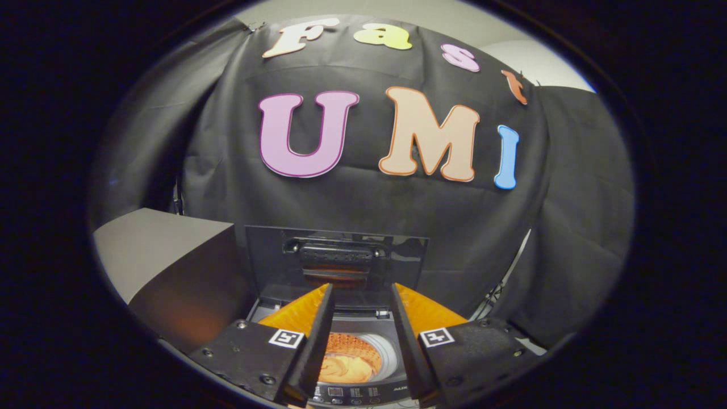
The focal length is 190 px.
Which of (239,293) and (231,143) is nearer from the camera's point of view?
(239,293)

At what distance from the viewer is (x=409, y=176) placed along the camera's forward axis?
50.7 centimetres

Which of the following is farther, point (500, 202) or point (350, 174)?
point (500, 202)

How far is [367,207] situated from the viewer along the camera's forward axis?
1.736ft

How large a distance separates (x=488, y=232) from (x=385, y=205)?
1.402ft

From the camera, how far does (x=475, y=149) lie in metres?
0.497

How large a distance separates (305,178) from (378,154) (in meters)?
0.213

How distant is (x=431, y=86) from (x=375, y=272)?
0.611 meters

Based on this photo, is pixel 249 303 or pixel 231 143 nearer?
pixel 249 303

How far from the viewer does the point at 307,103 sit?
1.354ft

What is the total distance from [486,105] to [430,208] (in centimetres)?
49.1

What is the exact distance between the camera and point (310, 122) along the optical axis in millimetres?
434

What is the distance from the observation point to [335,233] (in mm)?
320

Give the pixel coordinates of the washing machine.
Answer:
[358,363]

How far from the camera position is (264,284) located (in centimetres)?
33.1

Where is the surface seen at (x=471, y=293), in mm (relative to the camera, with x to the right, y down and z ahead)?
(487, 447, 708)

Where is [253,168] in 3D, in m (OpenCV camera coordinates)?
(-0.349, -0.151, 0.470)

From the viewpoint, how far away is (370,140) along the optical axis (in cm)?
45.9
